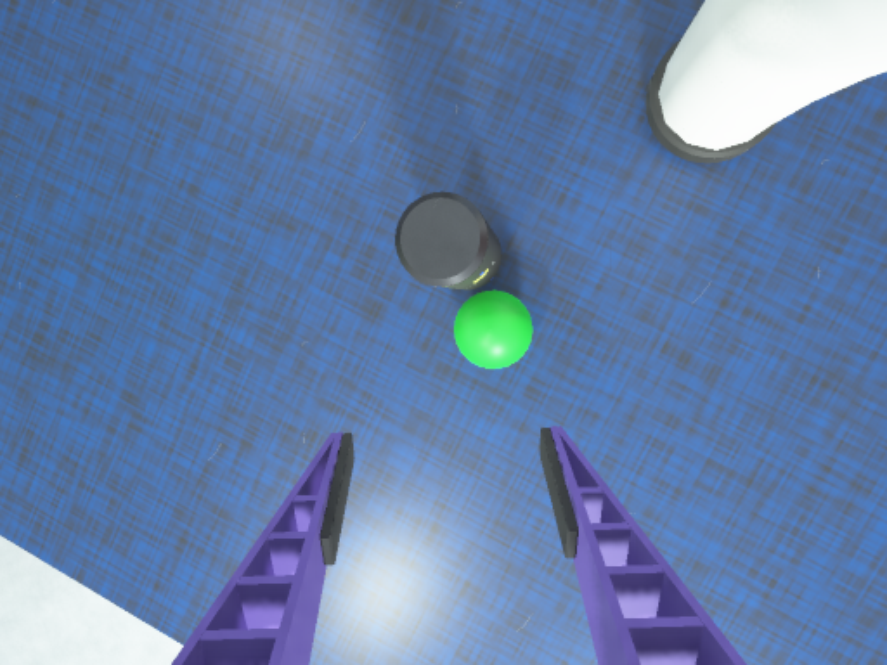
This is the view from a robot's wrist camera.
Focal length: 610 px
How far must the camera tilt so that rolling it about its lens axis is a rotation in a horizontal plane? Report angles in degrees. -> ~10°
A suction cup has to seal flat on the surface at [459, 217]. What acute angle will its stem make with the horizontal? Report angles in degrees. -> ~89°
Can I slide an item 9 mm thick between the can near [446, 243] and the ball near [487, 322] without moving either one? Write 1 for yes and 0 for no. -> 0
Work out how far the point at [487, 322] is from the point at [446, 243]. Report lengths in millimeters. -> ~93 mm
